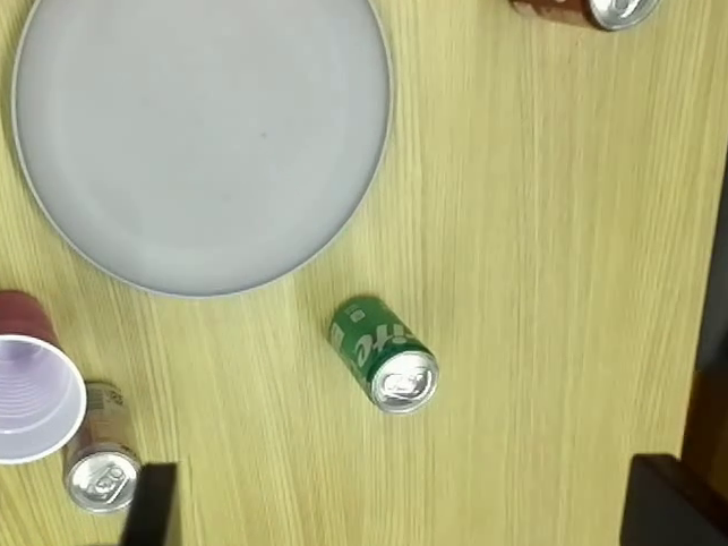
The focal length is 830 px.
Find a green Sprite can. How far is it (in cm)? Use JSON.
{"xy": [383, 351], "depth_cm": 60.2}
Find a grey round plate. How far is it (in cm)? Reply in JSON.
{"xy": [205, 137], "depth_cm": 58.6}
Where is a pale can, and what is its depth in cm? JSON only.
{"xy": [102, 454], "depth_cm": 57.2}
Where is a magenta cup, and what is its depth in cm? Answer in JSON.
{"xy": [11, 400], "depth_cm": 59.0}
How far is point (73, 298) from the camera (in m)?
0.622
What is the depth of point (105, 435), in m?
0.587
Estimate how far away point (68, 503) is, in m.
0.708
